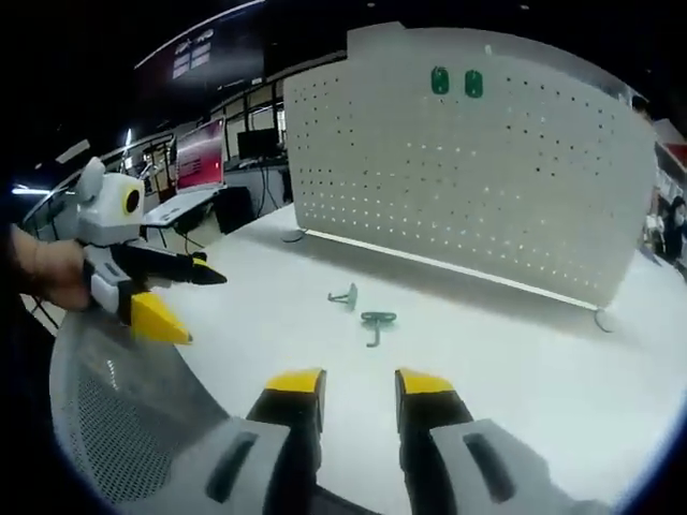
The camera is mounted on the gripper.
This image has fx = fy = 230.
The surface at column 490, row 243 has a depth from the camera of 32.2 centimetres.
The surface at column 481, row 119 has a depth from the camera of 23.6 centimetres.
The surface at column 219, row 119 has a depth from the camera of 52.5 centimetres.
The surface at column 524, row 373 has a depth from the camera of 19.2 centimetres.
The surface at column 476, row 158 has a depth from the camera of 27.1 centimetres.
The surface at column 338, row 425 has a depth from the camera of 17.4 centimetres.
